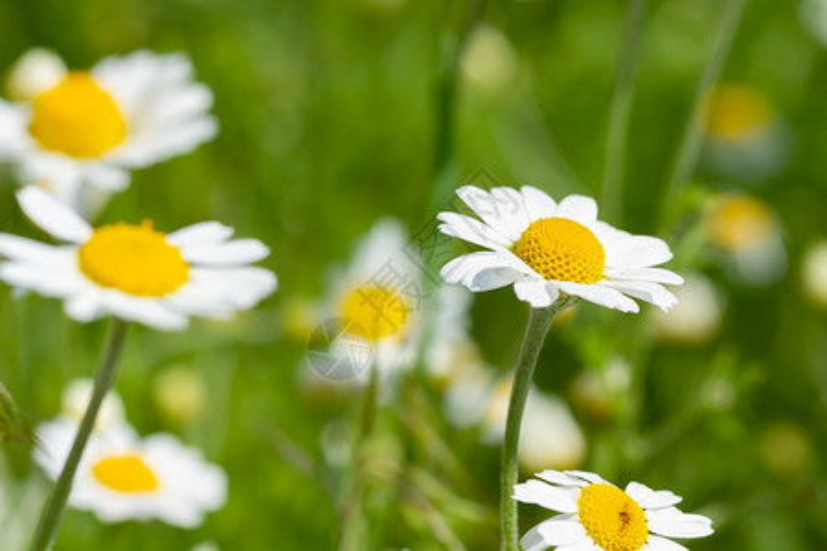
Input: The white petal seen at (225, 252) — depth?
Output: 21.0 centimeters
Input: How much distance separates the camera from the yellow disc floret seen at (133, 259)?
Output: 20.4 centimeters
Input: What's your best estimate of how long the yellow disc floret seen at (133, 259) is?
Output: 1.2 centimeters
